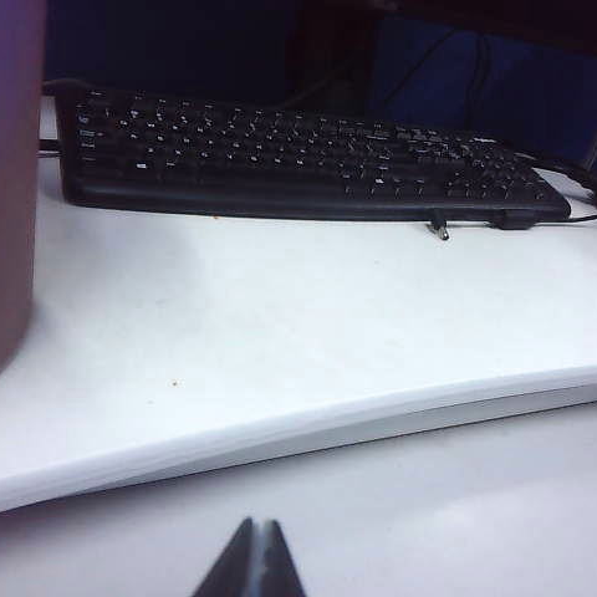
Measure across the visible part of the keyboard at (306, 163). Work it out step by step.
Physical size ≈ 42.1 cm
Edges: (61, 145), (544, 182)
Size in the image = √((544 - 61)² + (182 - 145)²) = 484 px
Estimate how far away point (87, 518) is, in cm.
23.3
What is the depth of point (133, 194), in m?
0.37
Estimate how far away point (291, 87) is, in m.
0.55
